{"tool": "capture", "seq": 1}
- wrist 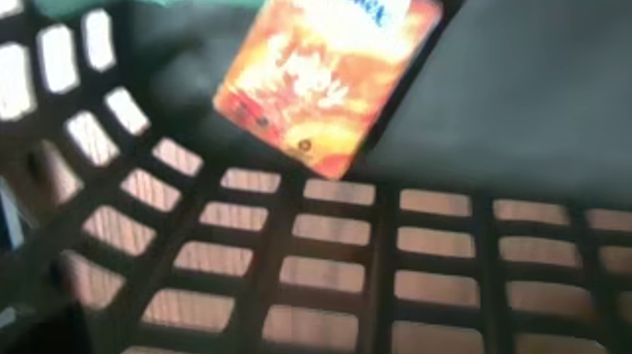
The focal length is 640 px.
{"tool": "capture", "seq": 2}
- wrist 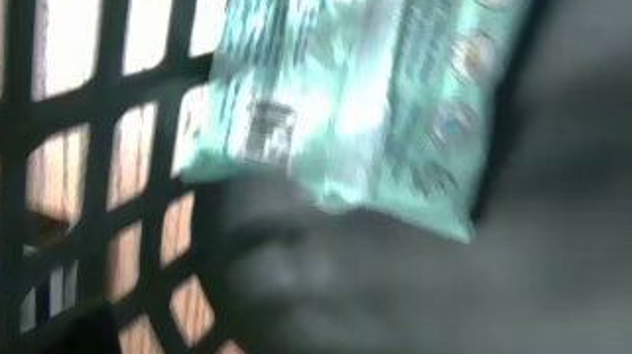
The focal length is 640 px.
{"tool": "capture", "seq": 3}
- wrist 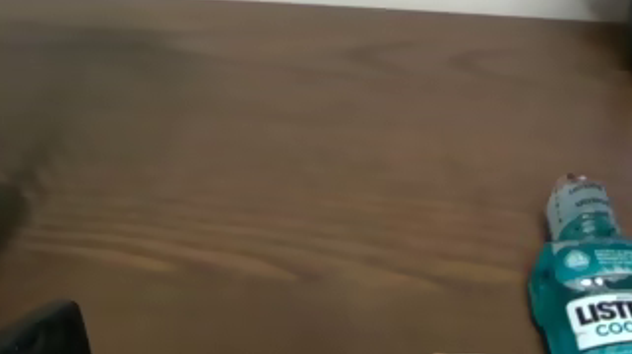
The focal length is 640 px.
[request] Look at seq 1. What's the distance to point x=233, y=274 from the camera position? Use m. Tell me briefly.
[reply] The estimated depth of point x=233, y=274 from the camera is 0.21 meters.
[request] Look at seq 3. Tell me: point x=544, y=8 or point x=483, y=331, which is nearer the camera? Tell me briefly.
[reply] Of point x=544, y=8 and point x=483, y=331, the lower depth value goes to point x=483, y=331.
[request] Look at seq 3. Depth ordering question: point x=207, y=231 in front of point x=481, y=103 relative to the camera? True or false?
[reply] true
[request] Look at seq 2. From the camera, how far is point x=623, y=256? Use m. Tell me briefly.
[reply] Along the camera's viewing axis, point x=623, y=256 is 0.17 meters out.
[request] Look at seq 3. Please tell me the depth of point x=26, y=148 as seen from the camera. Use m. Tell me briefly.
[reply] The distance between the lens and point x=26, y=148 is 0.42 meters.
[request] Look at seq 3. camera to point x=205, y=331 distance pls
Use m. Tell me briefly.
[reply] Seen from the camera, point x=205, y=331 lies at a depth of 0.30 meters.
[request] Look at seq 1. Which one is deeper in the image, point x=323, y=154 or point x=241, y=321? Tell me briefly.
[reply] Between point x=241, y=321 and point x=323, y=154, the greater distance from the camera belongs to point x=323, y=154.
